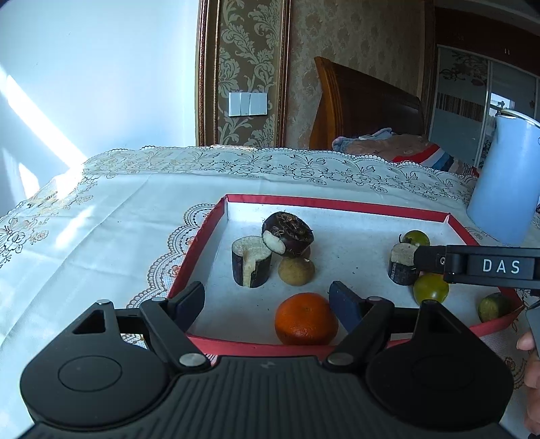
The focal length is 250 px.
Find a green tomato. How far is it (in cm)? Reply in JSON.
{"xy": [430, 285], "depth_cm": 18.1}
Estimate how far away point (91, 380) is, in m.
0.042
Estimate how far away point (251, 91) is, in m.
0.849
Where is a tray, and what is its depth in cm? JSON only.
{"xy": [355, 235], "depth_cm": 28.9}
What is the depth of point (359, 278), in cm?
22.7
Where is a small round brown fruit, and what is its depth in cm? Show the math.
Pixel: (295, 272)
Endpoints: (278, 271), (314, 271)
Size in pixels = 314 − 278 = 36 px
True size ≈ 3.1 cm
Depth = focal length × true size ÷ size in pixels = 250 × 3.1 ÷ 36 = 21.5 cm
